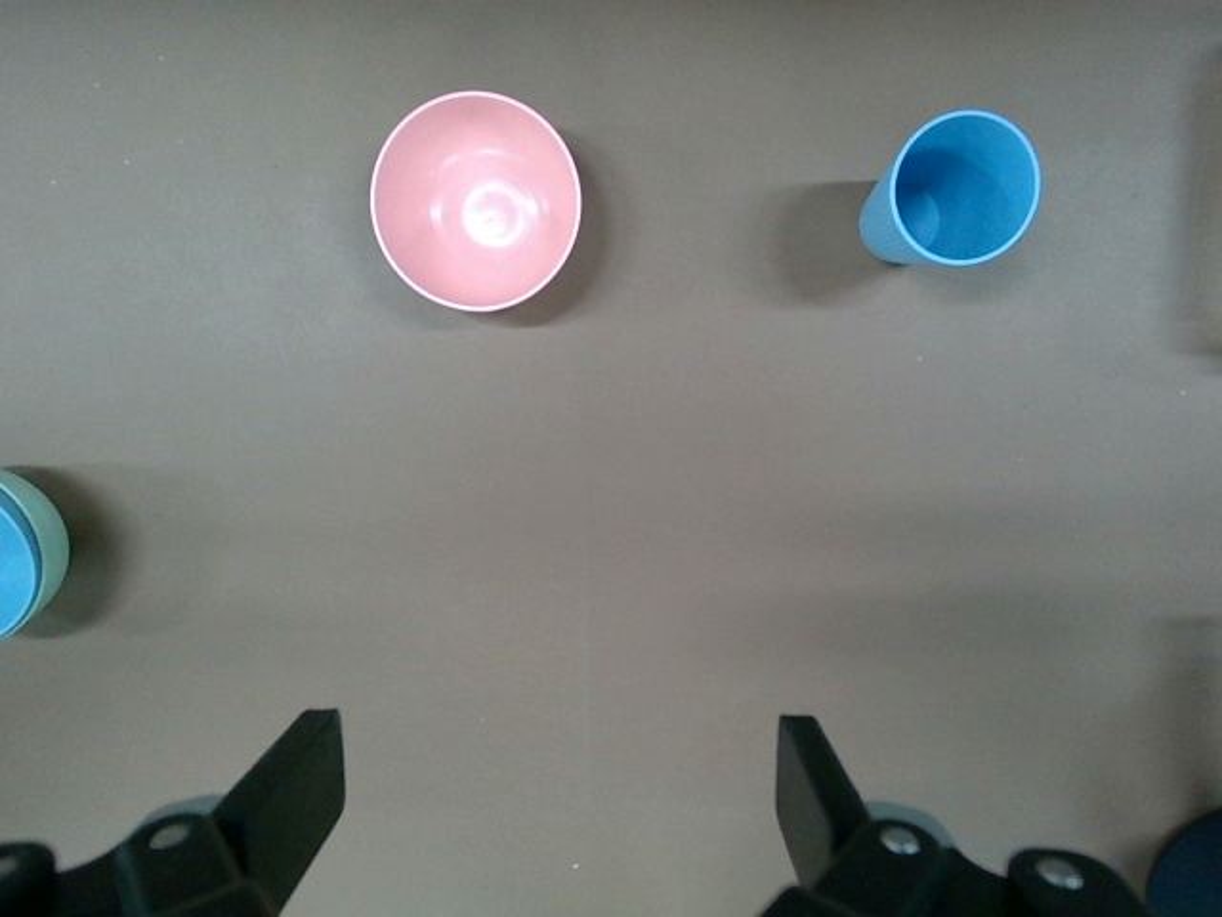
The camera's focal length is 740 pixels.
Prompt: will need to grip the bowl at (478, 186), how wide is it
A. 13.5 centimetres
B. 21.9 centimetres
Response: A.

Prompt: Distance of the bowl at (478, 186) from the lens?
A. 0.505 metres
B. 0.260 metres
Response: A.

